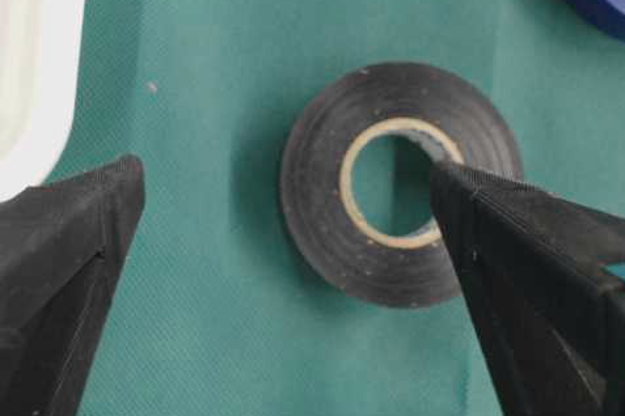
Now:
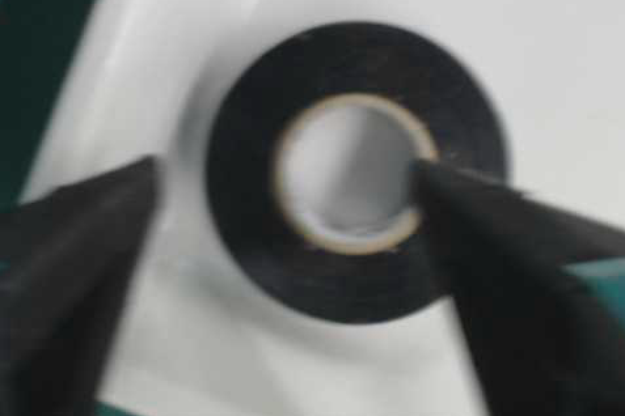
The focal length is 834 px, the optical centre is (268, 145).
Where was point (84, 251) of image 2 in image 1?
on the gripper
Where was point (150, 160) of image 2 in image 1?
moved
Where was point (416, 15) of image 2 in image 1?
out of view
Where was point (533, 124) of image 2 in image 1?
out of view
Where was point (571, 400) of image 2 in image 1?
on the gripper
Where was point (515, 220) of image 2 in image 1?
on the gripper
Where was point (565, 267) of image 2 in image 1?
on the gripper
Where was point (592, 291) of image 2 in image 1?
on the gripper
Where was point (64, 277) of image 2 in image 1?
on the gripper
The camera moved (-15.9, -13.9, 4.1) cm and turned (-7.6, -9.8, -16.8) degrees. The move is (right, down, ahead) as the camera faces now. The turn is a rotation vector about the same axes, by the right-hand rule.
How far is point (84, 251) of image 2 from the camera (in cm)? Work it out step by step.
Match in image 1: it moves with the camera, so can't triangulate
Estimated depth ~ 13.4 cm
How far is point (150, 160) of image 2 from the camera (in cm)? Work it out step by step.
Match in image 1: it moved, so can't triangulate
Estimated depth ~ 17.2 cm
